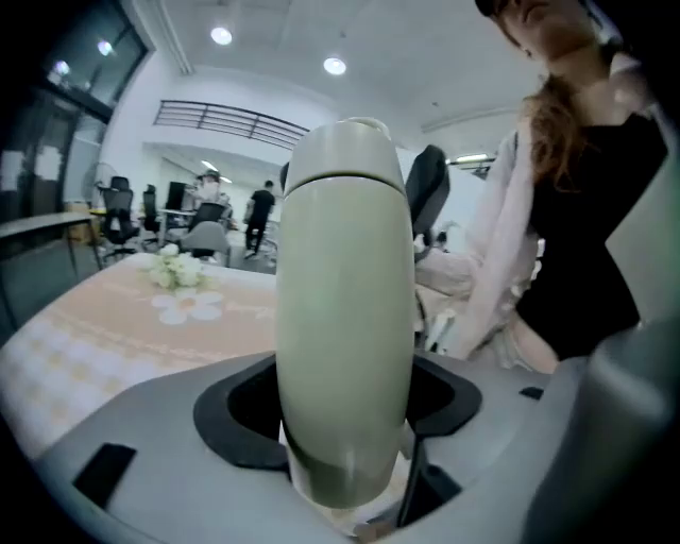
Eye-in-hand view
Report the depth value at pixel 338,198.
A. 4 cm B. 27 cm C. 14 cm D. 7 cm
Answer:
D
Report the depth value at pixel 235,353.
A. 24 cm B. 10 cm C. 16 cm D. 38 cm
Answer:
A
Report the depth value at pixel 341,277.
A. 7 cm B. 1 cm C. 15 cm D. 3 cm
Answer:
A
